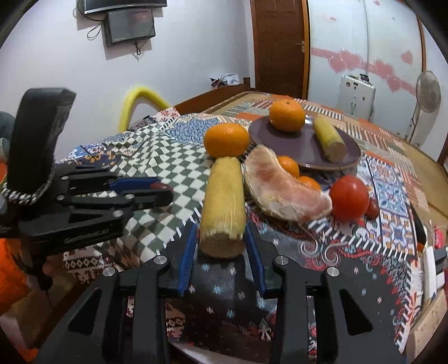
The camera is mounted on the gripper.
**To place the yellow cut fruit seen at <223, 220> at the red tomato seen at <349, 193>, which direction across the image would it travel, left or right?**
right

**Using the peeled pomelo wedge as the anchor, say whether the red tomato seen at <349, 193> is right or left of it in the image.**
right

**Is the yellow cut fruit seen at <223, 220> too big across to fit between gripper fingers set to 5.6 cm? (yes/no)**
no

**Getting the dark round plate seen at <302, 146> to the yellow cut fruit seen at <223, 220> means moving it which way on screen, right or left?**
left

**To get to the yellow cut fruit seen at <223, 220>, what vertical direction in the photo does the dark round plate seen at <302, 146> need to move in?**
down

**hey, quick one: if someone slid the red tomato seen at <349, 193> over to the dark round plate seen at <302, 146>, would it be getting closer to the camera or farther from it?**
farther

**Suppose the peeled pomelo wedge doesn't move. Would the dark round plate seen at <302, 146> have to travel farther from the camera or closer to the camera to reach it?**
closer

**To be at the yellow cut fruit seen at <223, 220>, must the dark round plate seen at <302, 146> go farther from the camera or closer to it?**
closer

